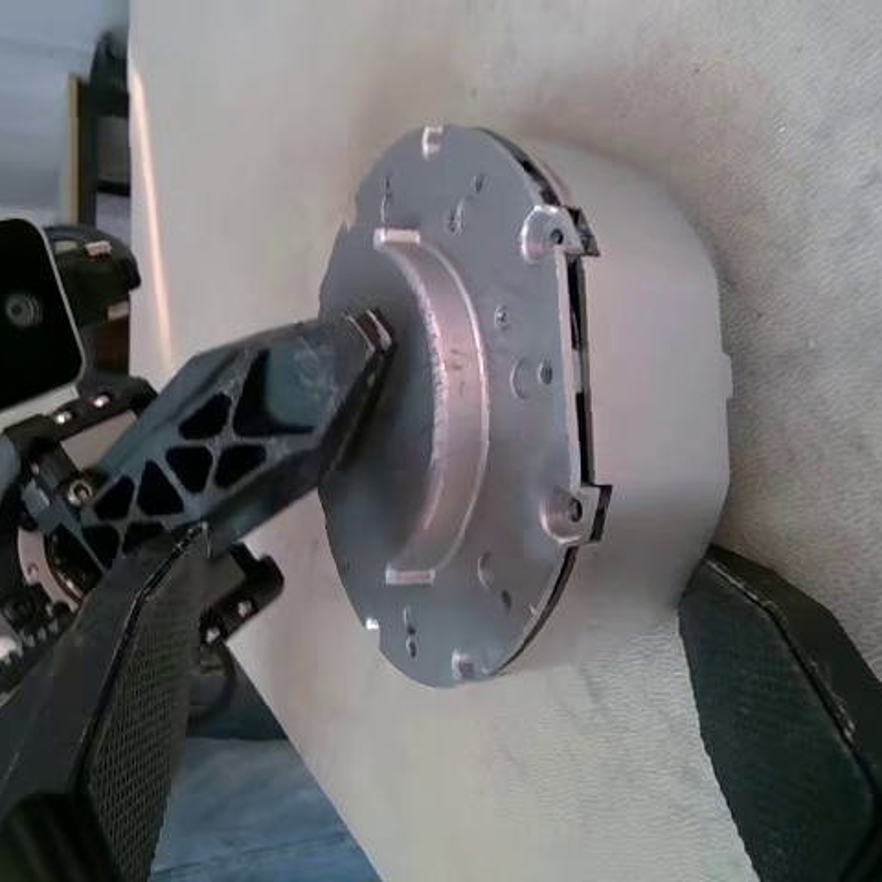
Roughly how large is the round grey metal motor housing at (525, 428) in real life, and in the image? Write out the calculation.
Physical size ≈ 6.9 cm
Edges: (525, 142), (525, 662)
Apparent size = 662 − 142 = 520 px
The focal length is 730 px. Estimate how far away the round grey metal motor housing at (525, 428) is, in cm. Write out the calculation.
Distance = focal length × physical size / apparent size = 730 × 6.9 / 520 = 9.7 cm
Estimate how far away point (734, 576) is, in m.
0.088
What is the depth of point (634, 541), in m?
0.087
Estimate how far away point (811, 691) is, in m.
0.068
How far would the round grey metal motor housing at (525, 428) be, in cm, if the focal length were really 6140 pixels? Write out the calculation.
Distance = focal length × physical size / apparent size = 6140 × 6.9 / 520 = 81.5 cm
